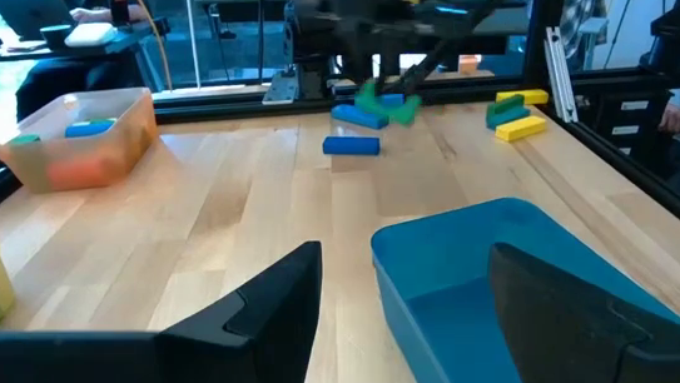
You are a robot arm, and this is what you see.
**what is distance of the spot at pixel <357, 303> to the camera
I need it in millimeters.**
It's about 312 mm away.

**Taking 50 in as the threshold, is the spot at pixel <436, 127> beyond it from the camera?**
no

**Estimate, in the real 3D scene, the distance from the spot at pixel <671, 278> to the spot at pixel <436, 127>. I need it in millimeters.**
The distance is about 347 mm.

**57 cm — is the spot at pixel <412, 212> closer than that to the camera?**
yes

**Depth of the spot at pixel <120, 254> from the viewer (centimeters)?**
Close to 38.4 cm.

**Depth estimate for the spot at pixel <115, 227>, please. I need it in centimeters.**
Approximately 42.3 cm.

